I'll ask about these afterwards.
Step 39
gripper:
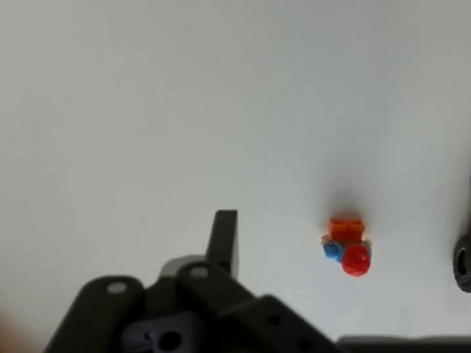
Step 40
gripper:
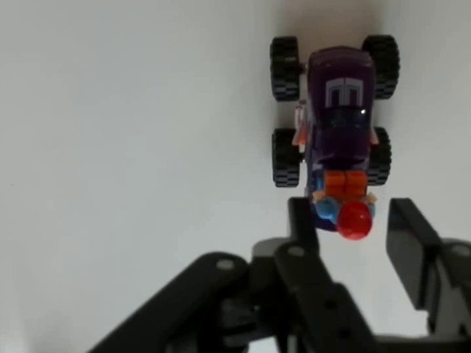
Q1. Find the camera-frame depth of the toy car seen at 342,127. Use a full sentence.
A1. The image puts the toy car seen at 342,127 at a depth of 18.4 centimeters.

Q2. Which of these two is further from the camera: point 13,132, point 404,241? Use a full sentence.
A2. When point 13,132 and point 404,241 are compared by camera distance, the farther is point 13,132.

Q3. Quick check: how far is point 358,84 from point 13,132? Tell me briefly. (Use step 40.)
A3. The distance separating point 358,84 and point 13,132 is roughly 16.2 centimeters.

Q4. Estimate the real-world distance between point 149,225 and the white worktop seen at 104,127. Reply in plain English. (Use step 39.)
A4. Straight-line distance, point 149,225 to the white worktop seen at 104,127: 5.1 centimeters.

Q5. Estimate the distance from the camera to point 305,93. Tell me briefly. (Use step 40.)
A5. The range from the camera to point 305,93 is 20.9 centimeters.

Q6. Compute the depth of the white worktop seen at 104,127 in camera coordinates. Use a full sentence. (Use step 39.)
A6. The white worktop seen at 104,127 has a depth from the camera of 22.2 centimeters.

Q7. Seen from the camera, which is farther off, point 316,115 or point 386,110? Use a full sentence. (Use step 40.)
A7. Checking point 316,115 against point 386,110, the farther from the camera turns out to be point 386,110.

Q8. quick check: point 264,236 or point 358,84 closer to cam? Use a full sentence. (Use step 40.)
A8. When point 264,236 and point 358,84 are compared by distance to the camera, the closer is point 358,84.

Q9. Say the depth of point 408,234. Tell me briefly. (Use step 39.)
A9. The distance between the lens and point 408,234 is 23.0 centimeters.

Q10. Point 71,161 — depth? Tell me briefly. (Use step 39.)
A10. The z-distance from the camera to point 71,161 is 22.7 centimeters.

